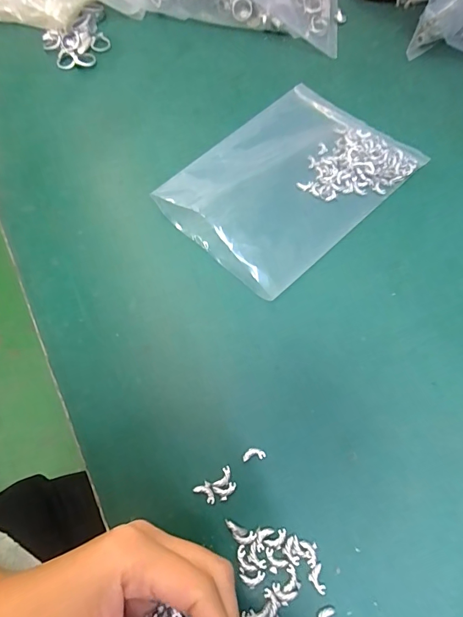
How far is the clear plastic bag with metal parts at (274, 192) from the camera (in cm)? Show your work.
Edge pixels: (207, 253), (358, 118)
True span ≈ 16.7 cm
Span in pixels = √((358 - 207)² + (253 - 118)²) = 203 px
Focal length ≈ 380 px
Depth = focal length · true span / span in pixels = 380 · 16.7 / 203 = 31.3 cm
